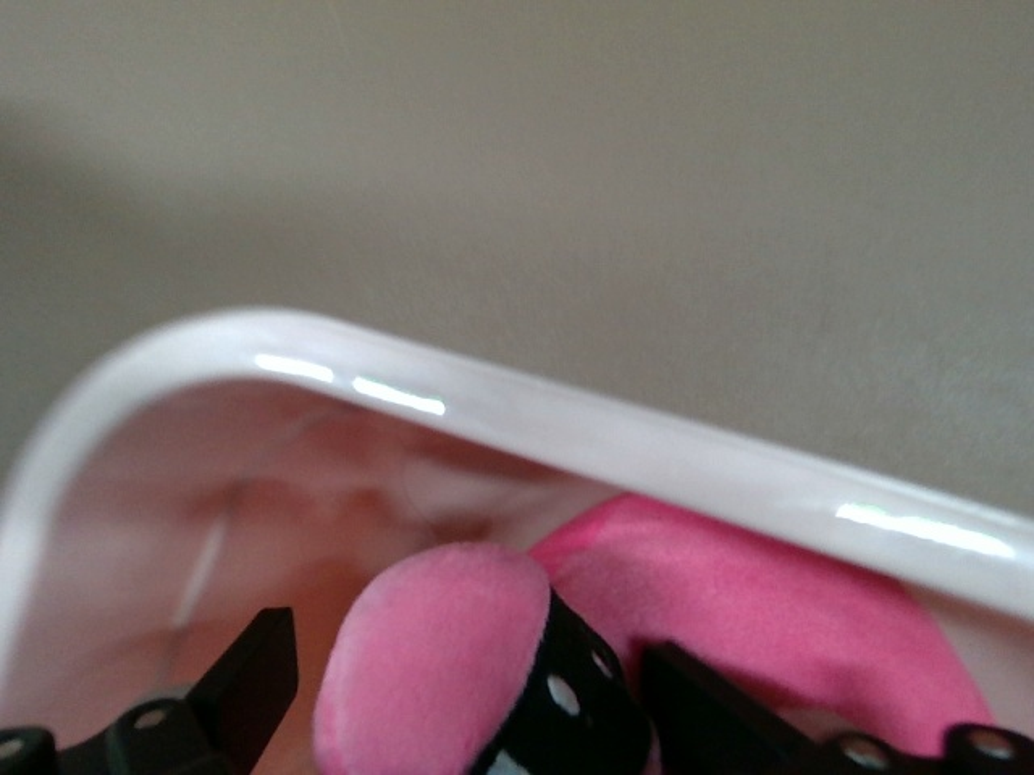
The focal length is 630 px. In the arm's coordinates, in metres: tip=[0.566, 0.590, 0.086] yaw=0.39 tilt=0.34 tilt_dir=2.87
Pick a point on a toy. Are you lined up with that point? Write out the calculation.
Toy: at (435, 645)
Going straight down, the gripper lands at: (479, 617)
Offset right in the image ≈ 0.006 m (as if seen from straight overhead; perspective puts the point's pixel left of the landing spot)
Offset up in the image ≈ 0.006 m (as if seen from straight overhead; perspective puts the point's pixel below the landing spot)
Image right, in the arm's axes = (cos(yaw), sin(yaw)) = (cos(0.39), sin(0.39)) = (0.925, 0.380)
Image up, in the arm's axes = (-sin(yaw), cos(yaw)) = (-0.380, 0.925)
Move = offset right * image right + offset up * image up = 0.006 * (0.925, 0.380) + 0.006 * (-0.380, 0.925) = (0.003, 0.008) m
Target = tip + move = (0.566, 0.590) + (0.003, 0.008) = (0.569, 0.598) m
Length of the move = sqrt(0.003^2 + 0.008^2) = 0.009 m
Lined up (within 0.02 m)? 0.009 < 0.02, so yes
